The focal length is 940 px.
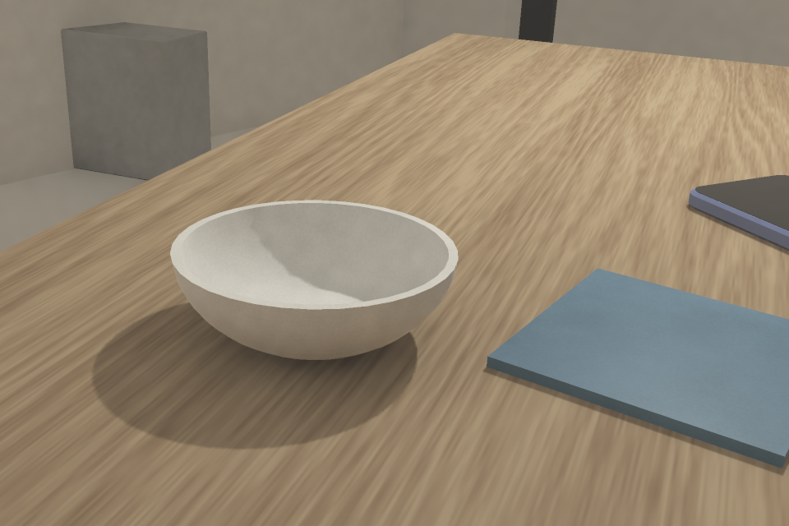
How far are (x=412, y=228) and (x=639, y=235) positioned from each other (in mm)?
127

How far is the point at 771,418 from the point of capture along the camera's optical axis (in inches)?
10.41

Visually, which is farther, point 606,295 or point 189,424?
point 606,295

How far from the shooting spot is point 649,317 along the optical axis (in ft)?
1.056

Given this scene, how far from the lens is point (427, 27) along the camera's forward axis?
12.834 feet

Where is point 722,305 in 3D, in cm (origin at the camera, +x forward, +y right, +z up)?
(33.4, 11.7, -1.5)

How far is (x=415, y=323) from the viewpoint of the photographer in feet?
0.923

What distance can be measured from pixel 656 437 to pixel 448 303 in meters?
0.098

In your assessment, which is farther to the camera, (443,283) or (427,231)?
(427,231)

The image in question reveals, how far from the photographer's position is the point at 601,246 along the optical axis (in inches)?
15.45

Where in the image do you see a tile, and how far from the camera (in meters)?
[663, 361], 0.293 meters

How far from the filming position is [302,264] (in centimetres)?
33.7

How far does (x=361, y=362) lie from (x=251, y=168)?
0.667 ft

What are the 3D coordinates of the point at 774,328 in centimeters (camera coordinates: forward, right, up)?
(31.8, 12.9, -2.2)

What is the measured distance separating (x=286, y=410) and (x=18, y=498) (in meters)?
0.073

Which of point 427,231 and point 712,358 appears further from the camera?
point 427,231

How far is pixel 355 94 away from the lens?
632mm

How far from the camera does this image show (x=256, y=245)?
33.3 centimetres
